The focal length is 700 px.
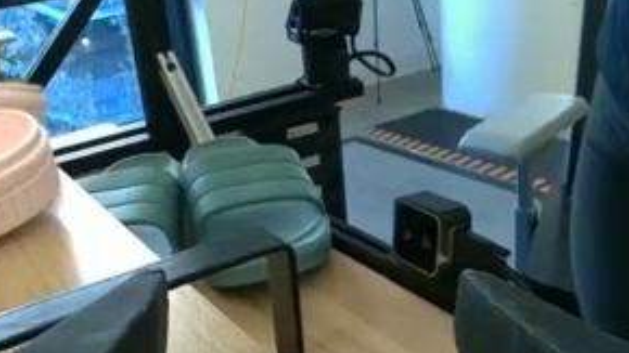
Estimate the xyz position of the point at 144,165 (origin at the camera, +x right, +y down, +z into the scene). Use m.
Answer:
(-0.152, -0.010, 0.615)

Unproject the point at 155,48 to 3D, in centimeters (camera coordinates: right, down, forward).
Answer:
(-18.1, -14.4, 78.2)

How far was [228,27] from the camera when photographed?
3.219m

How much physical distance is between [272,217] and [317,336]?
11.2 cm

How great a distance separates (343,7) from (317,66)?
0.087m

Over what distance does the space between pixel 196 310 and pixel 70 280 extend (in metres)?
0.052

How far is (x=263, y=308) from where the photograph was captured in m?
0.475

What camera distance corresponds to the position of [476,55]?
3.668m

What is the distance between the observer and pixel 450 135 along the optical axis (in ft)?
11.766

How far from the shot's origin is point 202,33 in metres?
3.201

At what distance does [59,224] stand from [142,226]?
251 mm

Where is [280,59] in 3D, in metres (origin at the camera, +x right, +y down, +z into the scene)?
(-0.173, -0.572, 3.441)

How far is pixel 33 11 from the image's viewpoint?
328.9 centimetres

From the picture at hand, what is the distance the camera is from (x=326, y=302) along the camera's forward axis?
18.80 inches

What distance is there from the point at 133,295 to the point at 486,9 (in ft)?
12.108

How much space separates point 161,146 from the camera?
32.28 inches

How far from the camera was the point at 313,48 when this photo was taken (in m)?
0.935
